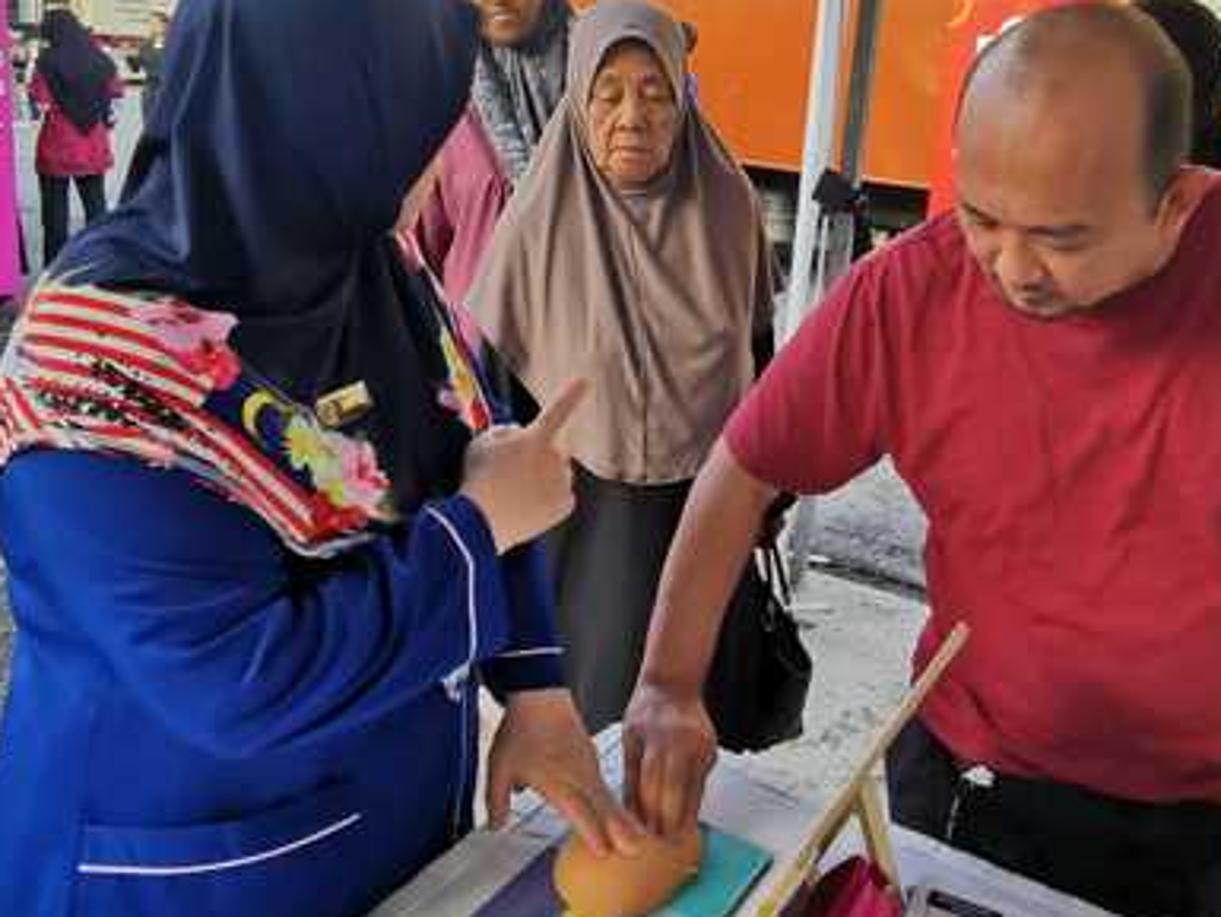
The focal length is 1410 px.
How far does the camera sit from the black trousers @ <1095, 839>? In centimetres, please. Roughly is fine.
109cm
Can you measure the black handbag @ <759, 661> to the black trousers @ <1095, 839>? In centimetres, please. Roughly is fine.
69cm
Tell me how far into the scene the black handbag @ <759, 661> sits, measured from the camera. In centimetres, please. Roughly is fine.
174cm
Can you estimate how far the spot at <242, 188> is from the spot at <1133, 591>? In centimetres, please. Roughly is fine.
72cm
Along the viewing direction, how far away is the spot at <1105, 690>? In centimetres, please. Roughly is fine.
109cm
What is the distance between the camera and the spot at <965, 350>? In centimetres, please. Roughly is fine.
115cm
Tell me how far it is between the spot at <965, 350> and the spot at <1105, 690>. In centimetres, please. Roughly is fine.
28cm
